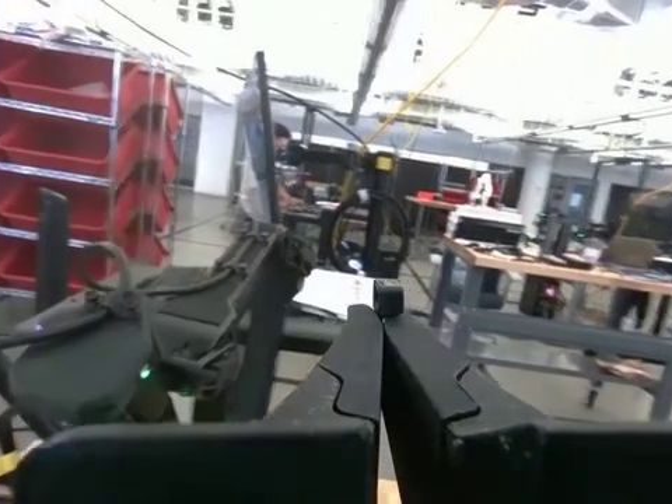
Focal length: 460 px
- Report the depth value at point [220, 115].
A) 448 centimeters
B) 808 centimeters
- A
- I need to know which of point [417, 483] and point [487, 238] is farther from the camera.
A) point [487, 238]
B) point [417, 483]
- A
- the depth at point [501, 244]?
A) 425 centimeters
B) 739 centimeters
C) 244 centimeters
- C
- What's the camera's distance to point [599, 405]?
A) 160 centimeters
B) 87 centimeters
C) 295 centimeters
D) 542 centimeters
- C
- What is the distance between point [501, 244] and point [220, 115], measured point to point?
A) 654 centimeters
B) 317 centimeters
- B
